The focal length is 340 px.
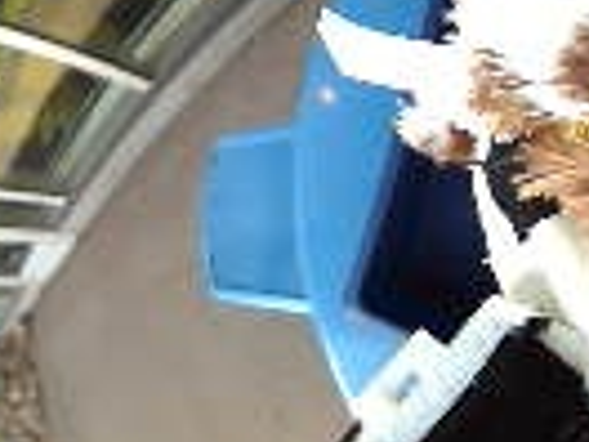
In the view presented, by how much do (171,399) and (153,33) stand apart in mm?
1930

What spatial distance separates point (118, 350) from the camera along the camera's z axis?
78.16 inches

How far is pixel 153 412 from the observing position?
1.750 meters

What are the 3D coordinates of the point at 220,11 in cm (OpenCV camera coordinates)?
(-31.4, -92.0, 133.5)

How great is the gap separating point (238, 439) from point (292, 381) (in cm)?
47.1

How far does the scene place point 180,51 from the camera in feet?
4.749

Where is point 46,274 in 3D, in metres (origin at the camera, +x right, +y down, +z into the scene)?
(-2.296, 0.463, 2.675)

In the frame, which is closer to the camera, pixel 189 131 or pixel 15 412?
pixel 189 131

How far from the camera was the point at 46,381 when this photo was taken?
9.141ft

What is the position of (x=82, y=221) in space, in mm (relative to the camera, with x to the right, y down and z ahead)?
(-1552, -20, 2240)

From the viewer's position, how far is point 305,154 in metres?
0.450

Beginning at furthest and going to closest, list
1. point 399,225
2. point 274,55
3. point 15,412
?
point 15,412 → point 274,55 → point 399,225

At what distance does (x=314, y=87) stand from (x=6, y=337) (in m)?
5.149

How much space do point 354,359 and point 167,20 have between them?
171.3 centimetres

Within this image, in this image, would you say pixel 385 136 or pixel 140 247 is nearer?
pixel 385 136

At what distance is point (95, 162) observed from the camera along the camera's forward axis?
1.832 metres

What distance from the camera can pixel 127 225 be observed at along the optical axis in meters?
2.013

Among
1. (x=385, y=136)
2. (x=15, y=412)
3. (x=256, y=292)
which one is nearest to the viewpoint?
(x=385, y=136)

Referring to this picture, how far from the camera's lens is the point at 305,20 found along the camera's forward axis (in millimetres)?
1415

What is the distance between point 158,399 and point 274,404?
0.861 meters

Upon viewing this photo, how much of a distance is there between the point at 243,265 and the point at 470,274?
2.181 feet

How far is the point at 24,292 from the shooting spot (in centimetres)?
278.5

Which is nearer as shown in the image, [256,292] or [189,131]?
[256,292]
